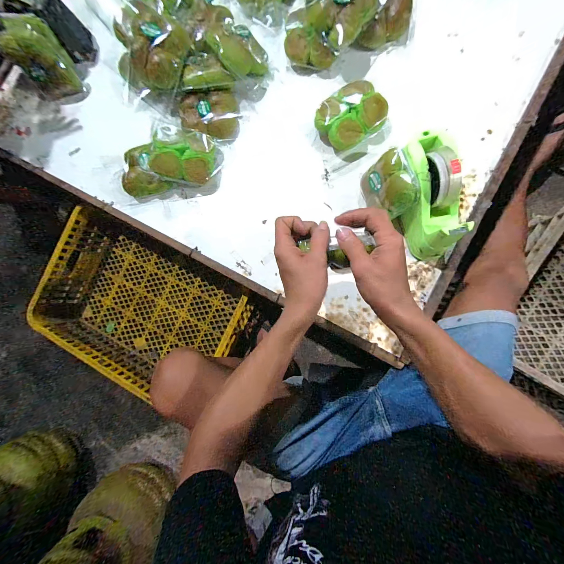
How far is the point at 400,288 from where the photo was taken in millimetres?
268

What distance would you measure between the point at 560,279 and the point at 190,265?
106.4 cm

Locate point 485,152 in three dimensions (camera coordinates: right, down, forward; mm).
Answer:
(394, -250, 465)

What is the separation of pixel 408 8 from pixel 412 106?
176 millimetres

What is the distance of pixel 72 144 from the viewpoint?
0.585 meters

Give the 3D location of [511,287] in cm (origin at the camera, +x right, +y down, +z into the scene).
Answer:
(44.3, 1.1, 46.4)

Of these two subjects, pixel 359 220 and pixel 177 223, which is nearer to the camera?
pixel 359 220

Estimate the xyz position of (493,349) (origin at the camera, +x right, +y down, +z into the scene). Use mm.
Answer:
(384, 122, 436)

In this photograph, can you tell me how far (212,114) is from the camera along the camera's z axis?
51.2 centimetres

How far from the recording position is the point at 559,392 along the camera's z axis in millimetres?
534

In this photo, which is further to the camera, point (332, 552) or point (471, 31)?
point (471, 31)

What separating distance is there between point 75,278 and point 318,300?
0.913 meters

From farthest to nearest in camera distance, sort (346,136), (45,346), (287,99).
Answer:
(45,346)
(287,99)
(346,136)

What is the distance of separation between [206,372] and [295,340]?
0.215m

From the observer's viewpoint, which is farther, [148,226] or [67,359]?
[67,359]

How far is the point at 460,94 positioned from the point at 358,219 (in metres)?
0.457

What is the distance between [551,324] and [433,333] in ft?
2.197

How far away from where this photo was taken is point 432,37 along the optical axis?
49.8 cm

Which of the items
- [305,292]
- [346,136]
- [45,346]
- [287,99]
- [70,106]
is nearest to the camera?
[305,292]

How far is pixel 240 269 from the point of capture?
50.7cm

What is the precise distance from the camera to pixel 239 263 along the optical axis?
0.508 m

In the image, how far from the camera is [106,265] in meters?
0.857

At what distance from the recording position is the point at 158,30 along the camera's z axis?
45.5 centimetres
